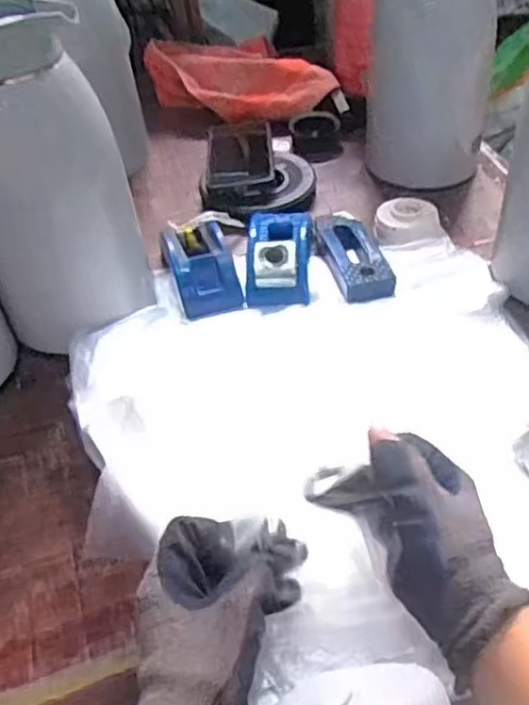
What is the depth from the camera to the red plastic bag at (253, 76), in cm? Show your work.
Opposite edges: (151, 81), (340, 85)
True size across the view ≈ 25.4 cm
Size in the image = √((340 − 151)² + (85 − 81)²) = 189 px
Focal length ≈ 710 px
Depth = focal length × true size / size in the image = 710 × 25.4 / 189 = 95.4 cm
